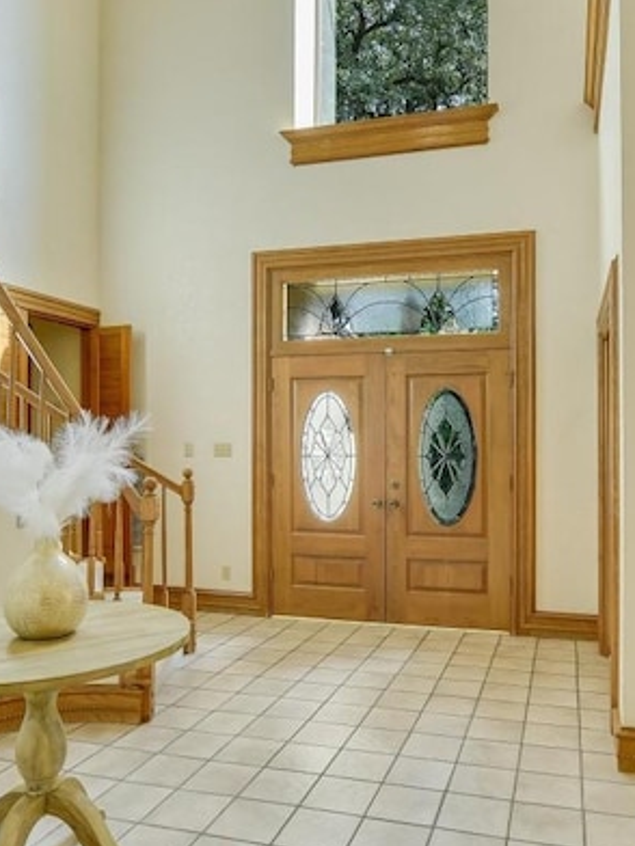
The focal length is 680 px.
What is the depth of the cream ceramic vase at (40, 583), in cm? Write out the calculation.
Endpoints: (44, 537), (44, 641)
Real size ≈ 29.9 cm
Size in the image = 641 − 537 = 104 px
Distance from the camera = focal length × real size ÷ size in the image = 680 × 29.9 ÷ 104 = 195.5 cm
